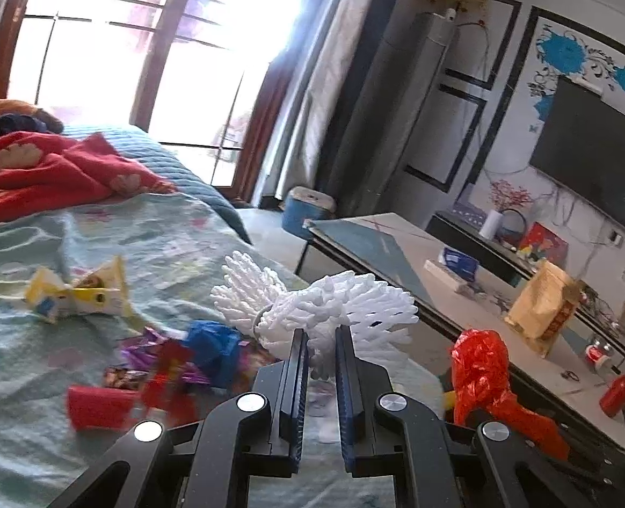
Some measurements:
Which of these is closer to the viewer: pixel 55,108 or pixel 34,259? Pixel 34,259
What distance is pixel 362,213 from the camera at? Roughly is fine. Around 8ft
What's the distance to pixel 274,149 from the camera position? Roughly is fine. Around 7ft
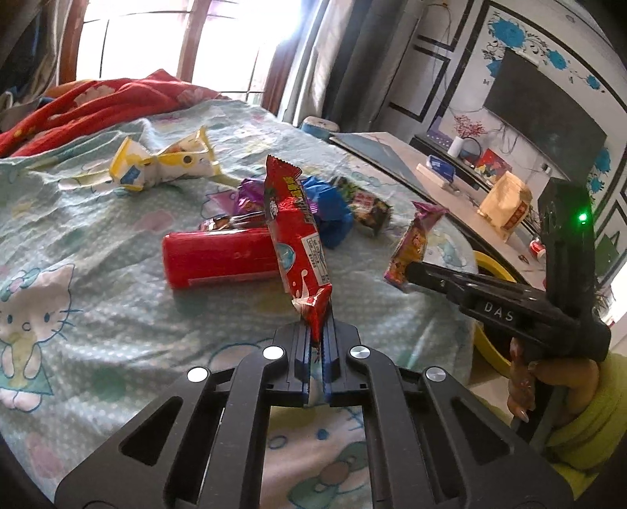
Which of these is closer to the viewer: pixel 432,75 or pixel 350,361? Pixel 350,361
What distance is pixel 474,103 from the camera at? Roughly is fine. Around 5ft
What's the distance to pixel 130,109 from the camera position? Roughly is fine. Around 1ft
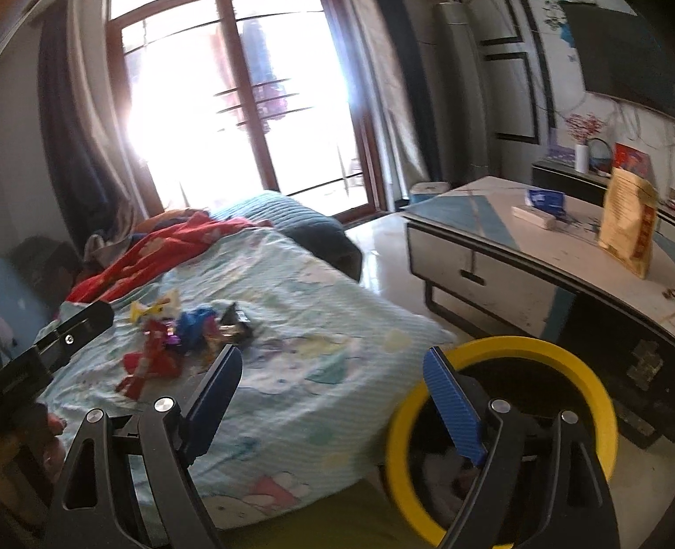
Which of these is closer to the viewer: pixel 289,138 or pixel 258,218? Pixel 258,218
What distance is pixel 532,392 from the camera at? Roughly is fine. Around 1ft
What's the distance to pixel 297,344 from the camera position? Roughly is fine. Around 1ft
